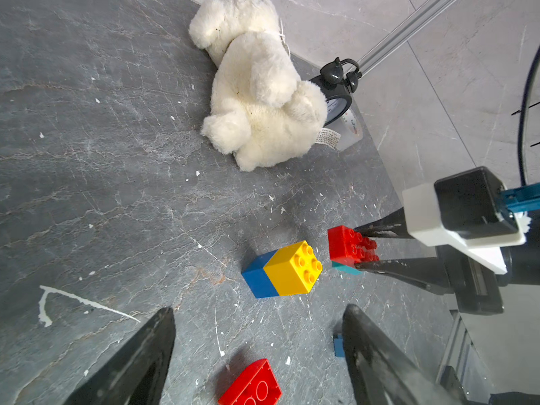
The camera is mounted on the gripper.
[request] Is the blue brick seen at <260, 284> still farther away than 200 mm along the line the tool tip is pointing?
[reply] nope
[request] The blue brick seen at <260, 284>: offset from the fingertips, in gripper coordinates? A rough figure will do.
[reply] 2 mm right; 100 mm down; 110 mm forward.
